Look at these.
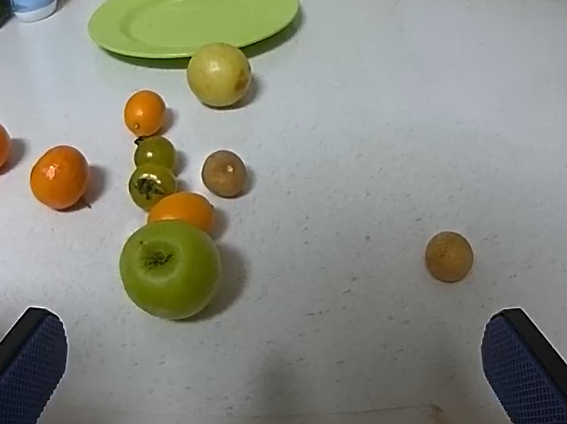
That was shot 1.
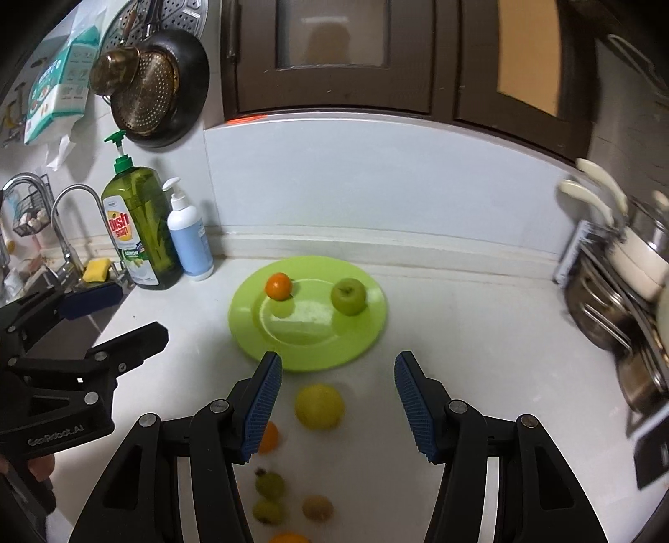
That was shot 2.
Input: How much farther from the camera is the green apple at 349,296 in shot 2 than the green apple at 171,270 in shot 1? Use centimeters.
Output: 11.0cm
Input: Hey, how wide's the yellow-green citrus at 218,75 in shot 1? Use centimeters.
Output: approximately 4.9cm
